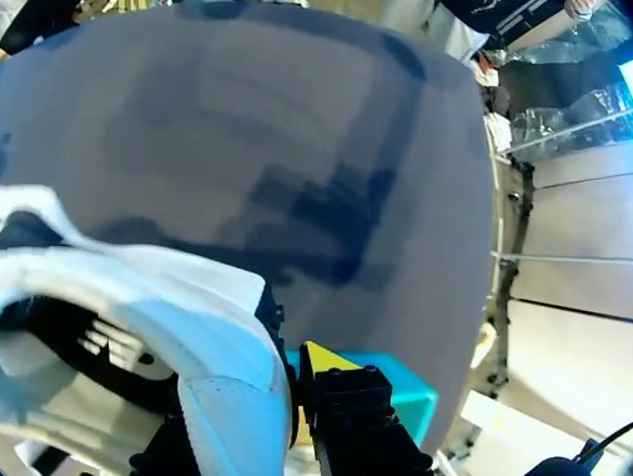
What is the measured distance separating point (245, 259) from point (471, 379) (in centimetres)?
179.5

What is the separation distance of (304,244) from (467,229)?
1.048 feet

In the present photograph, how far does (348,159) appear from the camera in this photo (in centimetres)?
39.8

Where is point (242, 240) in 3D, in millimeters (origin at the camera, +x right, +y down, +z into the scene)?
(-103, 3, 360)

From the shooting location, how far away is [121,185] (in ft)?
1.049

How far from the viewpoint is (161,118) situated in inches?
13.20

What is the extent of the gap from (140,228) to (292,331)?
27.6cm

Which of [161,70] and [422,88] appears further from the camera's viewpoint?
[422,88]

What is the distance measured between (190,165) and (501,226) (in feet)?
5.856

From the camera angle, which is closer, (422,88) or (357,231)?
(357,231)

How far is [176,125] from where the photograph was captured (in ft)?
1.119

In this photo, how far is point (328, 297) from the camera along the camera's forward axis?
1.261 feet

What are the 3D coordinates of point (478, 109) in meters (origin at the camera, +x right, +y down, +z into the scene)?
(0.389, -0.295, 0.479)

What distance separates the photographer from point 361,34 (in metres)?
0.418

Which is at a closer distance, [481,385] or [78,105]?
[78,105]

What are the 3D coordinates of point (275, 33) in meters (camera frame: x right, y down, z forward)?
(-0.062, -0.382, 0.379)

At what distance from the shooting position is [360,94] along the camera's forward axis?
16.09 inches

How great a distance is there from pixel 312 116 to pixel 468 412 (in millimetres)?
2020

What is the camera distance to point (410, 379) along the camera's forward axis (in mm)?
299

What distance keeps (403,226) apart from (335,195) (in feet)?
0.411

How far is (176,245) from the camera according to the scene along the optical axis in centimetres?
33.9
